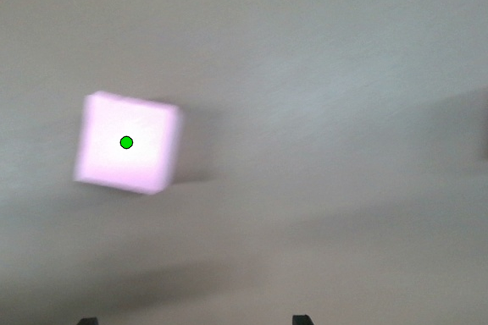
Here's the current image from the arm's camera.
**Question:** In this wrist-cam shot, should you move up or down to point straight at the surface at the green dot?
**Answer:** up

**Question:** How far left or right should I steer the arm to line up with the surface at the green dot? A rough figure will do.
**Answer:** left 55mm

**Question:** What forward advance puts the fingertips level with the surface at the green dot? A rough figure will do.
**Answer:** around 83mm

